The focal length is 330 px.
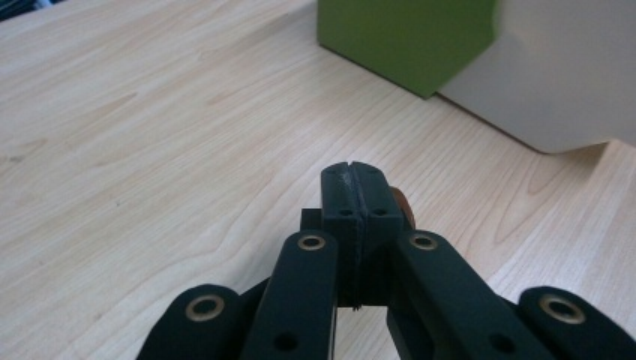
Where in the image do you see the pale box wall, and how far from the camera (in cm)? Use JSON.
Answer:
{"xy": [563, 74], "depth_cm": 19.3}

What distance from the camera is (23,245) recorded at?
0.625 feet

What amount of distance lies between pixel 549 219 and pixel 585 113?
69 mm

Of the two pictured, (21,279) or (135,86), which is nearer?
(21,279)

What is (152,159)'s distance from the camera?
0.750 feet

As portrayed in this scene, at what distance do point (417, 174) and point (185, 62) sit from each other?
22.7 cm

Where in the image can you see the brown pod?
(401, 203)

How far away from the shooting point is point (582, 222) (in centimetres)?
20.4

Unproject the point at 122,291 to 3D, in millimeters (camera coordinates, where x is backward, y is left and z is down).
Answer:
(-176, 106, 61)

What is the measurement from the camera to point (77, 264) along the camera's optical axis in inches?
7.25

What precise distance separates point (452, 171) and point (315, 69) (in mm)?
147

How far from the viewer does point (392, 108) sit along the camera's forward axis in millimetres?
261

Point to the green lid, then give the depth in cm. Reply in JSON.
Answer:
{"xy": [405, 38], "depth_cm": 24.2}

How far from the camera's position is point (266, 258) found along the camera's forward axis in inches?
7.39

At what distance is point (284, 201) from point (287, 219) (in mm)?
13

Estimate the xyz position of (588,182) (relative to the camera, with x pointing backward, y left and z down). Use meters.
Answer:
(-0.222, -0.186, 0.001)

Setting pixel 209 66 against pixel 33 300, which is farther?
pixel 209 66

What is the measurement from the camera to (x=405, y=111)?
0.260m

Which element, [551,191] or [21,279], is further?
[551,191]

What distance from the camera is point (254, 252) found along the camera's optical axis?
0.190 meters
